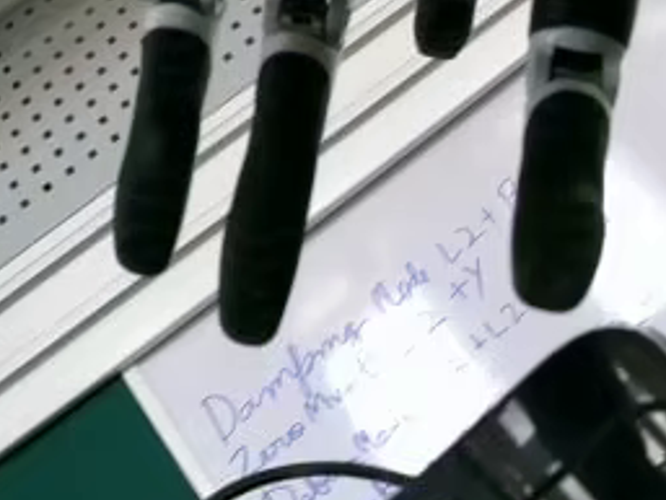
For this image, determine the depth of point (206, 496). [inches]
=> 21.3 inches.
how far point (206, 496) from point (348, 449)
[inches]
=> 3.4 inches.
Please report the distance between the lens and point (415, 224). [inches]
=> 23.0 inches.
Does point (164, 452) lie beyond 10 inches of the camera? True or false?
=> True.
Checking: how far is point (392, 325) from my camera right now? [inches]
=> 22.2 inches.
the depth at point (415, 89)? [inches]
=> 24.2 inches.
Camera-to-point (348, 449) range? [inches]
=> 21.2 inches.
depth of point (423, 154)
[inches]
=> 23.6 inches.
